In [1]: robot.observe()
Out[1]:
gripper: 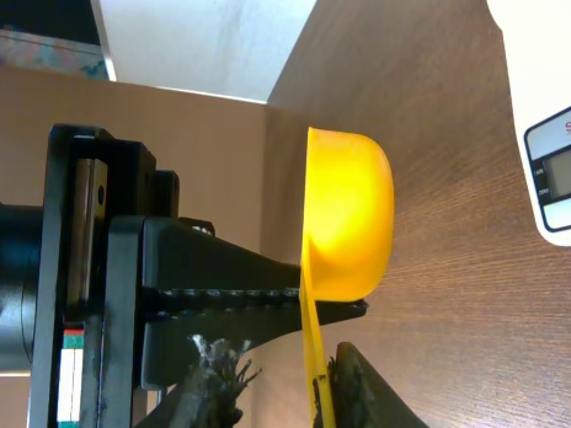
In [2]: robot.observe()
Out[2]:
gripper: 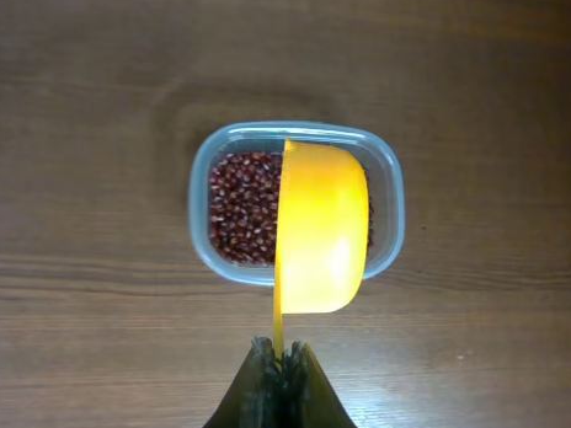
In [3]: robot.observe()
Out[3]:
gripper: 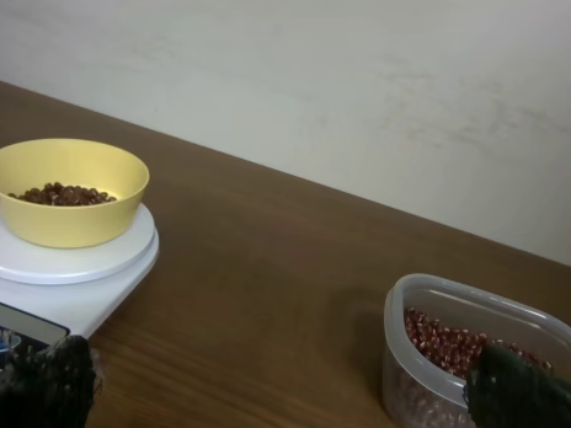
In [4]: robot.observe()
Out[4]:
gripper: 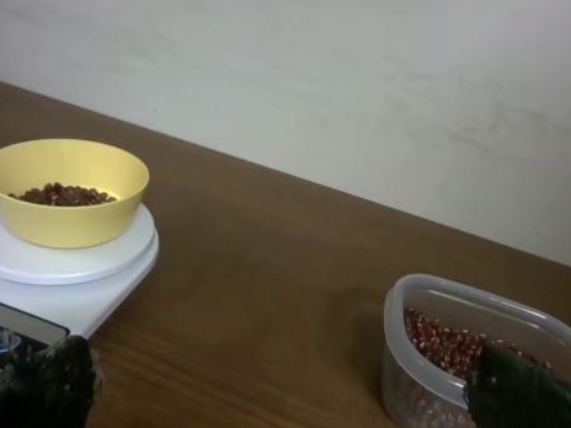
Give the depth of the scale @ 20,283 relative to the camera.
28.7 cm
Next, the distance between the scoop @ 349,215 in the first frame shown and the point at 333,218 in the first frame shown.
0.4 cm
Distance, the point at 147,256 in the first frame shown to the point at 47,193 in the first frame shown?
3.3 cm
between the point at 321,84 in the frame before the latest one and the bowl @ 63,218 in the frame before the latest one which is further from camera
The point at 321,84 in the frame before the latest one
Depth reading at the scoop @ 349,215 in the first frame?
10.7 cm
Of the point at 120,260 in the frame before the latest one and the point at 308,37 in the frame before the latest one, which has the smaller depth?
The point at 120,260 in the frame before the latest one
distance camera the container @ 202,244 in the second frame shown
27.6 cm
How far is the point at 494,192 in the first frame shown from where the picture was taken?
25.7 cm
